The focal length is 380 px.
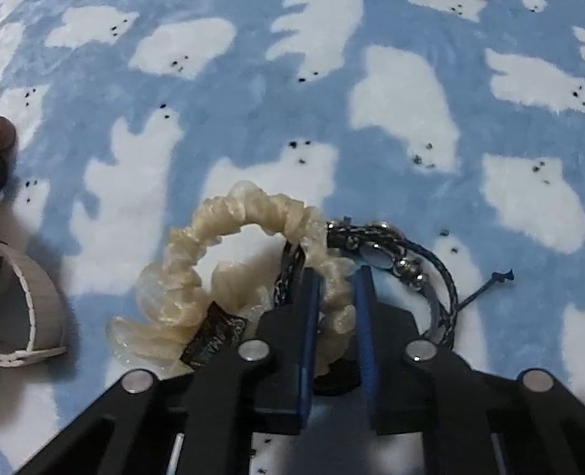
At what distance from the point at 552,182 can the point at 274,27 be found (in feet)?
0.567

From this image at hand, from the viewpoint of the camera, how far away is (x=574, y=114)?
0.166 metres

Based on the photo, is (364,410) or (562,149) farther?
(562,149)

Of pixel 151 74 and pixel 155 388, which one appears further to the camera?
pixel 151 74

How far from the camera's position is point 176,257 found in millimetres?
121

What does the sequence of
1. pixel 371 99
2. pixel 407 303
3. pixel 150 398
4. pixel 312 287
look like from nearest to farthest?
pixel 150 398 → pixel 312 287 → pixel 407 303 → pixel 371 99

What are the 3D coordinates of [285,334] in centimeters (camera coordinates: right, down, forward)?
(-0.2, 2.4, 9.2)

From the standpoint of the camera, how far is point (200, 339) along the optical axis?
122 millimetres

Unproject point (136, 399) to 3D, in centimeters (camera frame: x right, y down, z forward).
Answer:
(-3.2, 3.4, 7.0)

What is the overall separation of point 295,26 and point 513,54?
133mm

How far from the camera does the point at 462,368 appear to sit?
7.3cm

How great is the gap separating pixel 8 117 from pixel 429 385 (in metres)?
0.256

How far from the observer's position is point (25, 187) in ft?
0.542

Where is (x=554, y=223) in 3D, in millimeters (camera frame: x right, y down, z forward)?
(121, -2, 148)

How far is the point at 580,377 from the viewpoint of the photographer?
124 millimetres

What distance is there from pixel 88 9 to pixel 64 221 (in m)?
0.168

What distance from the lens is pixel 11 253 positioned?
13.2cm

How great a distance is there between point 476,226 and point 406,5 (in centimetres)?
14.8

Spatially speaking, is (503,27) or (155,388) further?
(503,27)

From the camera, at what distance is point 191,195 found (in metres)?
0.160

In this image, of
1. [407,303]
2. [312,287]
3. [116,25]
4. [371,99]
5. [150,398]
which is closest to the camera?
[150,398]

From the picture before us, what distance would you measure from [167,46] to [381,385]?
0.202 m

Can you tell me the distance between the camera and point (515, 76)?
177mm
